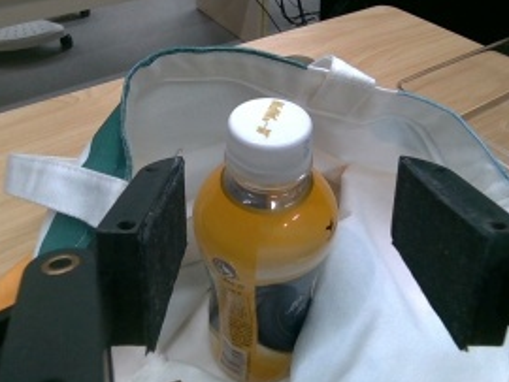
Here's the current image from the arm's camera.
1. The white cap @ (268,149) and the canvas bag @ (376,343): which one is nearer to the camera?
the white cap
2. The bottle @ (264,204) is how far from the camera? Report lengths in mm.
147 millimetres
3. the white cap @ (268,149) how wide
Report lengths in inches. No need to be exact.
1 inch
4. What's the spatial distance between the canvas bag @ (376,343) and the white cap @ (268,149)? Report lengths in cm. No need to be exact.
13 centimetres
